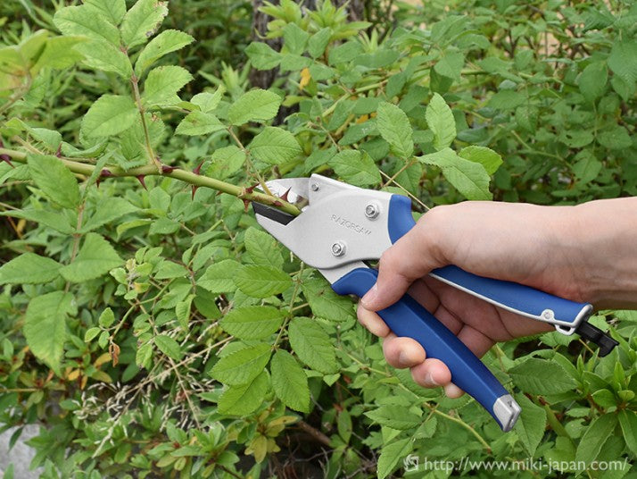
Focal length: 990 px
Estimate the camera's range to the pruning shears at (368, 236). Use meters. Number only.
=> 0.595
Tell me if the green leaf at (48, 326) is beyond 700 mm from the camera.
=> No
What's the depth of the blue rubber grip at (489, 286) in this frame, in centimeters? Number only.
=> 55.7
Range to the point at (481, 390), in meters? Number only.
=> 0.560
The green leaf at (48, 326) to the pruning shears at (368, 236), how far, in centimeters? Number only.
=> 20.6
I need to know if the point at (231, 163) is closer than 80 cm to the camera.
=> Yes
